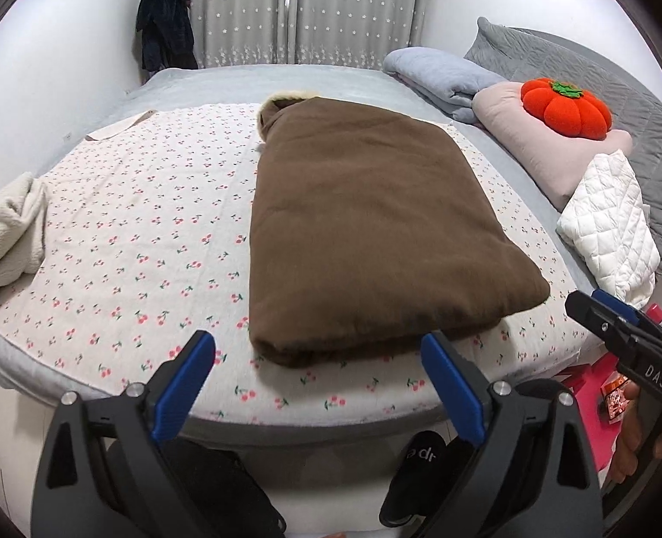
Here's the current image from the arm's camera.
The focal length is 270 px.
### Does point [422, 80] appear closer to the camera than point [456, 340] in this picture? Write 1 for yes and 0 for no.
0

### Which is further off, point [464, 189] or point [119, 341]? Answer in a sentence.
That would be point [464, 189].

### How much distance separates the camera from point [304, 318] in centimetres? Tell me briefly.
Approximately 17.5cm.

